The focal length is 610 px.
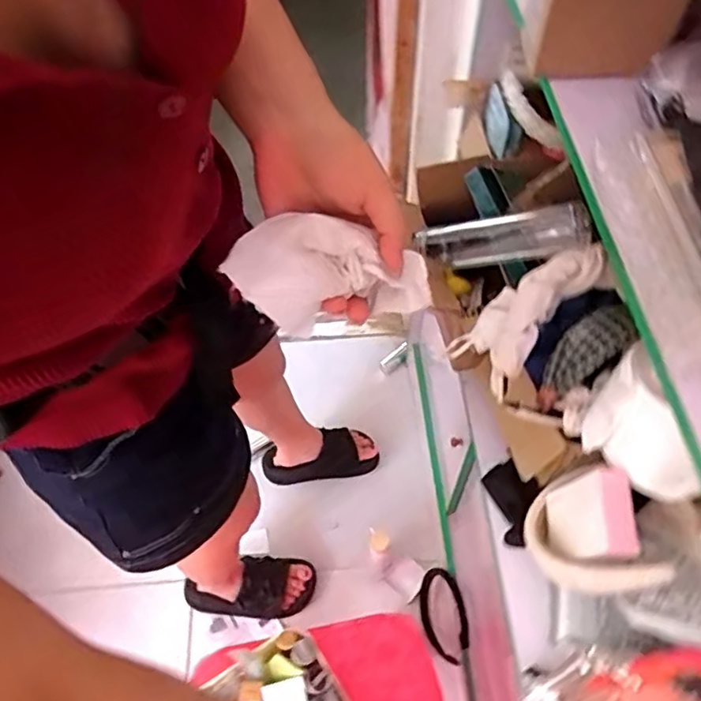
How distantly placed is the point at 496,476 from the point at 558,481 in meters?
0.098

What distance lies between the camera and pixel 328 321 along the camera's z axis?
1.482m

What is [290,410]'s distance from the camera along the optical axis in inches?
44.22

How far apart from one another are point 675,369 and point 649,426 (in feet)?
0.312

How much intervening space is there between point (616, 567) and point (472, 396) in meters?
0.276

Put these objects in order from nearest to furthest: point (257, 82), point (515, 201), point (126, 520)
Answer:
point (257, 82) < point (126, 520) < point (515, 201)

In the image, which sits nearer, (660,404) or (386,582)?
(660,404)

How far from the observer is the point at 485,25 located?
0.809 m

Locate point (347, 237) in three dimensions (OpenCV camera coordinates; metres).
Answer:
(-0.002, -0.068, 0.365)

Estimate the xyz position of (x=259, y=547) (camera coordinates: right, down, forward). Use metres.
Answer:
(-0.186, 0.401, 1.234)

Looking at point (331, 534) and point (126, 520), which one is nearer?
point (126, 520)

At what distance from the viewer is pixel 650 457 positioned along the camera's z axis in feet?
1.703

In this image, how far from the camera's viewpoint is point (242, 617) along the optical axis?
1166 mm

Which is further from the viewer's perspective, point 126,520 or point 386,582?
point 386,582

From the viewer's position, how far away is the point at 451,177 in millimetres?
732

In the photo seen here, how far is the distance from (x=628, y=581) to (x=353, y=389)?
956mm

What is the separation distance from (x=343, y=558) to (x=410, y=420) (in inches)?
13.56

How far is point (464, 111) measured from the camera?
0.892 metres

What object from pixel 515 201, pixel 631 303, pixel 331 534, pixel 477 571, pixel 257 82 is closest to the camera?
pixel 257 82

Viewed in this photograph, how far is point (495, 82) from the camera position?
81.2cm

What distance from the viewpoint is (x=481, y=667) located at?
1.005 metres

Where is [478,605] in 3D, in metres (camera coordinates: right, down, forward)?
(0.222, 0.442, 1.051)

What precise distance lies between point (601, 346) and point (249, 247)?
13.93 inches
